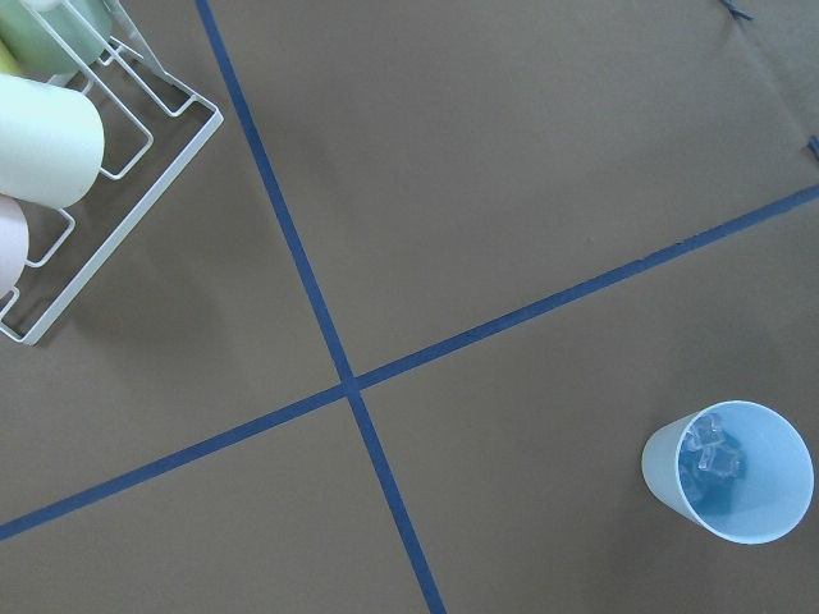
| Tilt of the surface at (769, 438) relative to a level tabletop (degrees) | 83 |
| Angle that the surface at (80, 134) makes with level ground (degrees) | 57 |
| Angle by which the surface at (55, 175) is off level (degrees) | 69 |
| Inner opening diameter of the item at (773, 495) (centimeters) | 7.5 |
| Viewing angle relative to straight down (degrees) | 13 |
